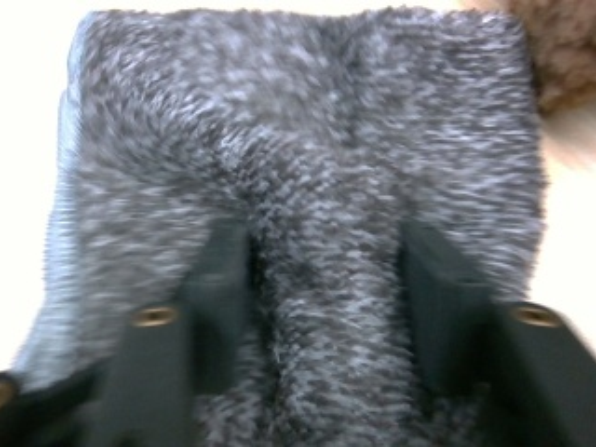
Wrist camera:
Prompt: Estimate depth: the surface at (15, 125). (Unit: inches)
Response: ~6 in

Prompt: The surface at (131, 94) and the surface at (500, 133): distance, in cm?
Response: ~9 cm

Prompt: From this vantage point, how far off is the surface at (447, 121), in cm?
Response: ~10 cm

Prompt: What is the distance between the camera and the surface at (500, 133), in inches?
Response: ~4 in

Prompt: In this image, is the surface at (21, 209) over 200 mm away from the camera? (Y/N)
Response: N

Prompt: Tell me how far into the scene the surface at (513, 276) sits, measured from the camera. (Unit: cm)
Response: ~9 cm

